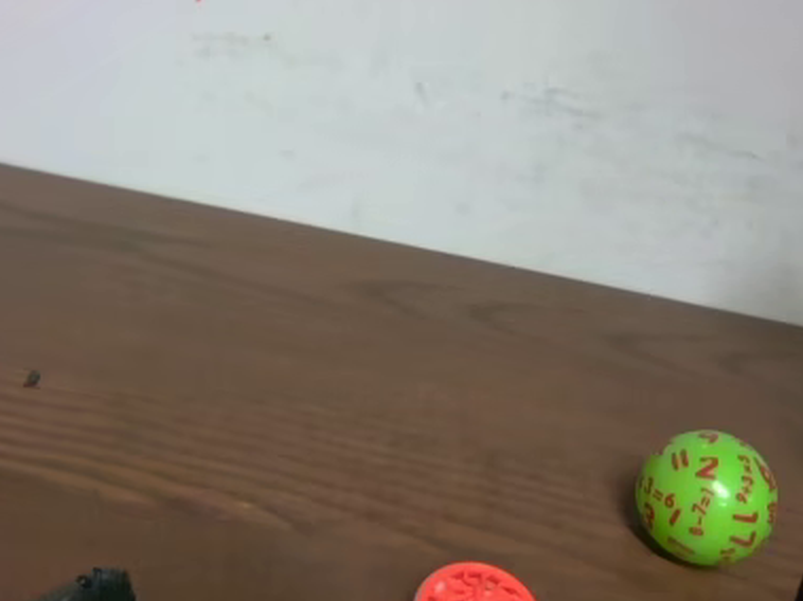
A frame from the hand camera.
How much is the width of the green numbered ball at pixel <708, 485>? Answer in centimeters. 6.4 centimeters
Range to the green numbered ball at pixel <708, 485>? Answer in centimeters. 31.6 centimeters
